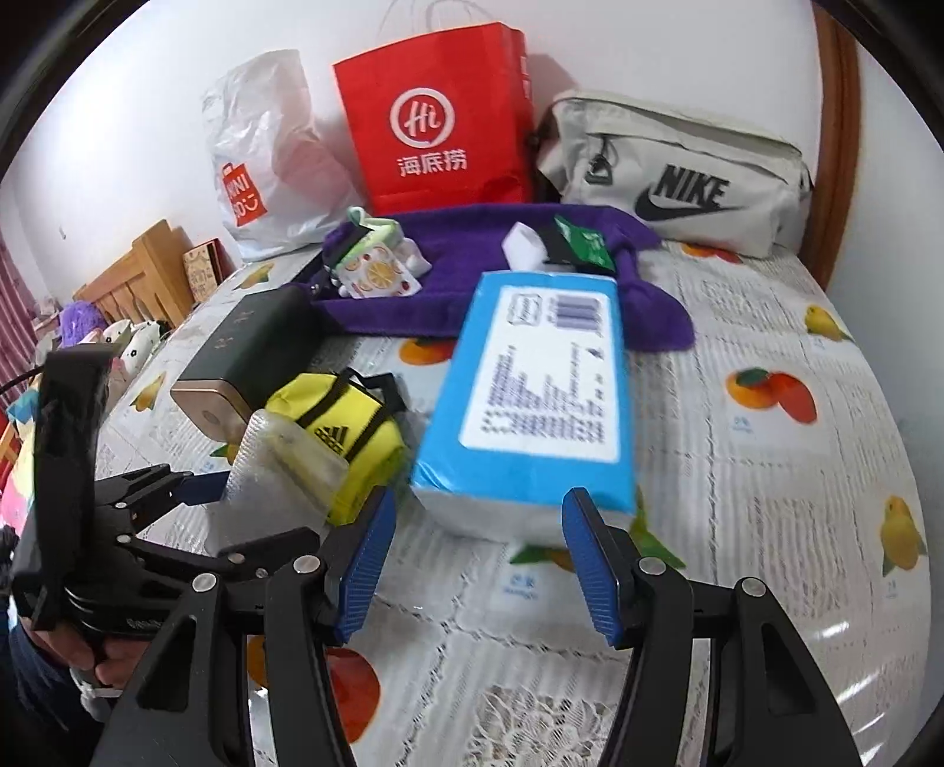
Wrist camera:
**Give me the range from the camera to the yellow mini bag.
A) 42.4 cm B) 155.5 cm C) 81.2 cm D) 22.2 cm**
D) 22.2 cm

**Find the true width of the blue rectangular tissue pack.
A) 8.6 cm B) 15.0 cm**
A) 8.6 cm

**Distance from the yellow mini bag at column 336, row 408 to the purple towel at column 460, row 241?
A) 14.9 cm B) 27.0 cm**
B) 27.0 cm

**Next: the purple towel at column 460, row 241 or the blue rectangular tissue pack, which is closer to the camera?
A) the purple towel B) the blue rectangular tissue pack**
B) the blue rectangular tissue pack

